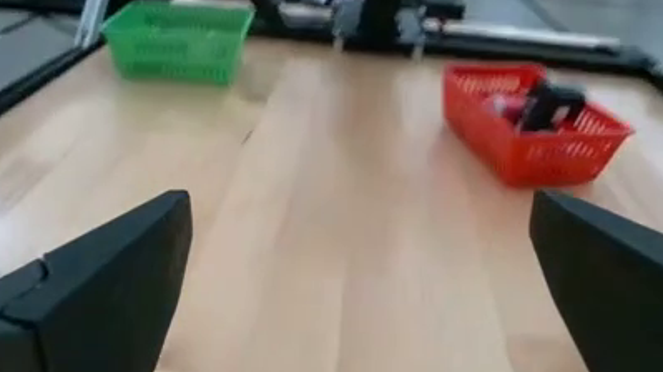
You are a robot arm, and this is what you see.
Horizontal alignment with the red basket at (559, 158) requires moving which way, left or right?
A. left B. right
B. right

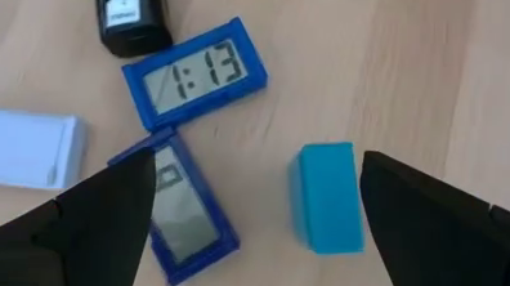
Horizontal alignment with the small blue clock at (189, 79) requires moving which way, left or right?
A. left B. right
A. left

